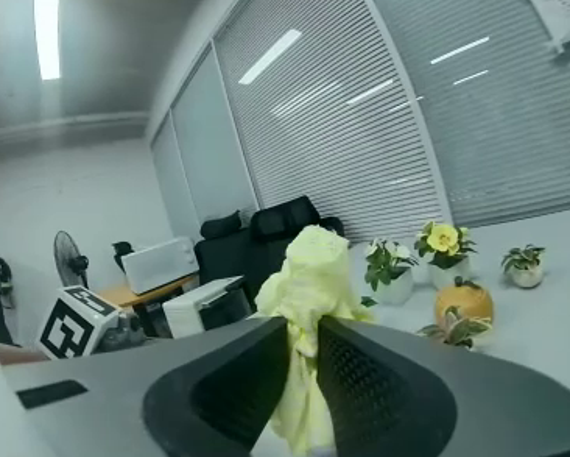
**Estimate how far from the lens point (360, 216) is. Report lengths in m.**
1.055 metres

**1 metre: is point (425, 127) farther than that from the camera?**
No

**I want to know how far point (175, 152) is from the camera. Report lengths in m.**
2.521 metres

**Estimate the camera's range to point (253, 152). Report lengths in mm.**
1489 millimetres

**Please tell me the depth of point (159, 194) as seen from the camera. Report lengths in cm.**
330.2 centimetres

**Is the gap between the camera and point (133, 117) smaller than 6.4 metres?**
Yes

